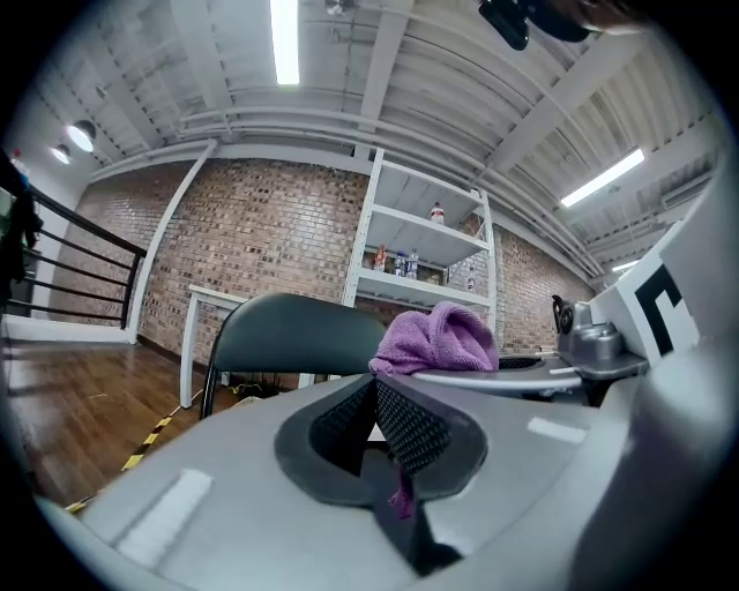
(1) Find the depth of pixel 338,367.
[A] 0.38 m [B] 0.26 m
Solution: [A] 0.38 m
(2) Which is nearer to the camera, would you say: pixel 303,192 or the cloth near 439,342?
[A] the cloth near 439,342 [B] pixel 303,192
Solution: [A] the cloth near 439,342
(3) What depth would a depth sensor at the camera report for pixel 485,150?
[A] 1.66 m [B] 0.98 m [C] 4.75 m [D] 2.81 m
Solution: [A] 1.66 m
